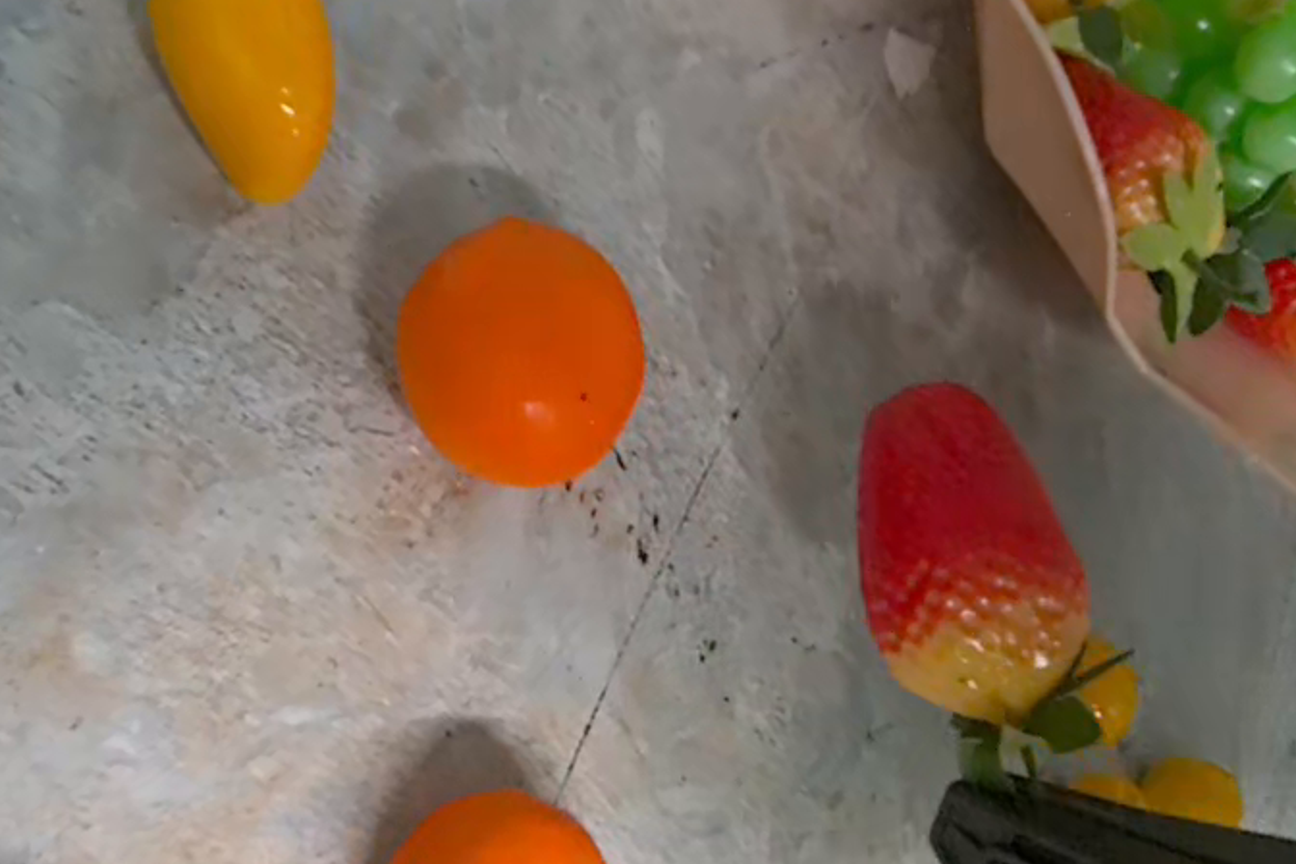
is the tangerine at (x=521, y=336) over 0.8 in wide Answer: Yes.
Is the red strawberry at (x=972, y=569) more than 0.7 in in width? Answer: Yes.
